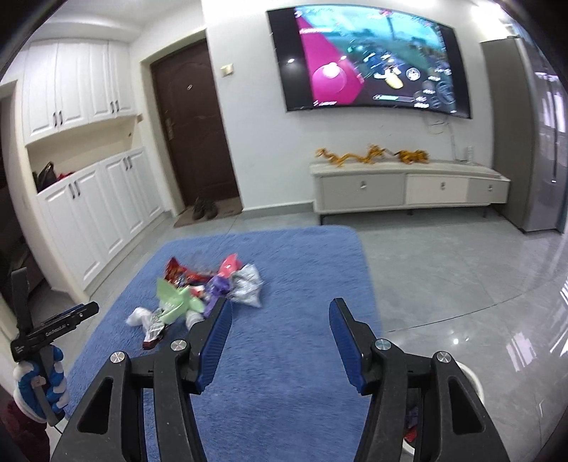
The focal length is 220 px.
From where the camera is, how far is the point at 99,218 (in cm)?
135.5

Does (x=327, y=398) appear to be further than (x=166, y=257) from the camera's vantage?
No

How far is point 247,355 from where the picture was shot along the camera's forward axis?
28.7 cm

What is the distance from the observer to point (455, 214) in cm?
137.7

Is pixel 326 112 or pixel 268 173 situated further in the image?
pixel 268 173

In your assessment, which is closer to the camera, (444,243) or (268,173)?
(444,243)

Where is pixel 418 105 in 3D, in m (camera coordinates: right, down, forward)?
(0.998, -1.031, 1.091)

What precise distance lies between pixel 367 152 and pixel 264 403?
1.648 metres

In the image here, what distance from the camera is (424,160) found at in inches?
49.68

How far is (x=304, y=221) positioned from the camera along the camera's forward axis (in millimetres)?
1649

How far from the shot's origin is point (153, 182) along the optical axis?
2102 millimetres

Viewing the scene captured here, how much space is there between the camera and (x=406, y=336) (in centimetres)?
70.8

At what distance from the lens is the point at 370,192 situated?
52.22 inches

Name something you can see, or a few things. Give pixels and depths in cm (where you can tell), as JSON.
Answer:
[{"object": "rug", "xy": [284, 373], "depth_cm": 25.5}, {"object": "white bin", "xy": [468, 376]}, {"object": "low TV cabinet", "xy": [408, 188], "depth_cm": 127.6}, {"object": "wall TV", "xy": [369, 60]}]

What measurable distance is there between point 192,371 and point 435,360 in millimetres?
97

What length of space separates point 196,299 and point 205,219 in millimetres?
1833

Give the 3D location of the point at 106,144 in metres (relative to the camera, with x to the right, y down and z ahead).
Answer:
(-1.773, -1.049, 1.503)

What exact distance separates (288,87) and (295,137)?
14.90 inches
